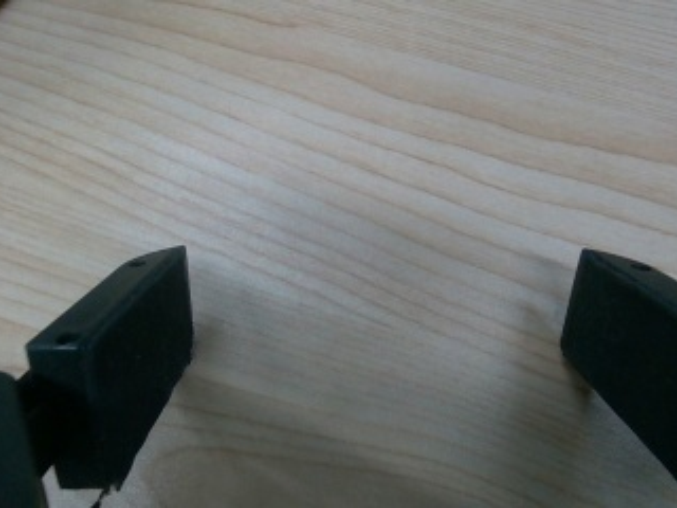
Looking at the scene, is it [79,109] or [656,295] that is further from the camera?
[79,109]

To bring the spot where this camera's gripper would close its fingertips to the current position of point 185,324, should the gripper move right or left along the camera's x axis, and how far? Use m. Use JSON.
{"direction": "left", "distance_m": 0.038}

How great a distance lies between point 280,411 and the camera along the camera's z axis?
0.314ft

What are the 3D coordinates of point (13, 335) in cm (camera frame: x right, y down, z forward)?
(-7.4, 1.8, 10.2)

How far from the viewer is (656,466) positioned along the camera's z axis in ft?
0.30

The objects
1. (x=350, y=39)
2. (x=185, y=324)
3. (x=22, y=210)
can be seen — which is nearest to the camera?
(x=185, y=324)

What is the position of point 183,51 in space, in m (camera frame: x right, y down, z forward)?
(-0.049, -0.063, 0.143)

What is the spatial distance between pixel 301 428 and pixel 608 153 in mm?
108

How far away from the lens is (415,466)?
0.09 meters

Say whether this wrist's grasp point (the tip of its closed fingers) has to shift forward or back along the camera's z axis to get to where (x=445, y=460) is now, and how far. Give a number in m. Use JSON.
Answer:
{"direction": "back", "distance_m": 0.020}

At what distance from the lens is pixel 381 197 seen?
0.389ft

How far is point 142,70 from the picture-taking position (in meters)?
0.14

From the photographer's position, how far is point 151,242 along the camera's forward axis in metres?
0.11

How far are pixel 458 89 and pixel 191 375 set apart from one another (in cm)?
10.7

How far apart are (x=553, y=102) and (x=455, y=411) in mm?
94

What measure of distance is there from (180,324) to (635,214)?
11.2 centimetres

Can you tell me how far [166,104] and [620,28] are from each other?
14.6 cm

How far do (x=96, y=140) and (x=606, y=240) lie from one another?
0.449ft

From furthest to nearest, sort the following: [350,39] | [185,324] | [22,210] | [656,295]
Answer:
[350,39]
[22,210]
[185,324]
[656,295]

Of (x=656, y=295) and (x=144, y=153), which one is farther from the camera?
(x=144, y=153)

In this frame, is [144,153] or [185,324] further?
[144,153]

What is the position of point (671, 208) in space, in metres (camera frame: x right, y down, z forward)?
(0.085, -0.012, 0.118)

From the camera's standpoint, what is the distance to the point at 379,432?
0.09 metres

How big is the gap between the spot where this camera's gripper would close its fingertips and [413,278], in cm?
1.2

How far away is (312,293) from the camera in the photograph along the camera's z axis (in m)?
0.11

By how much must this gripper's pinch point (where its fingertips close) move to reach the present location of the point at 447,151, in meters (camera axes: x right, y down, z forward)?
(0.023, -0.036, 0.013)

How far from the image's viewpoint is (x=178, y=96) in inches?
5.27
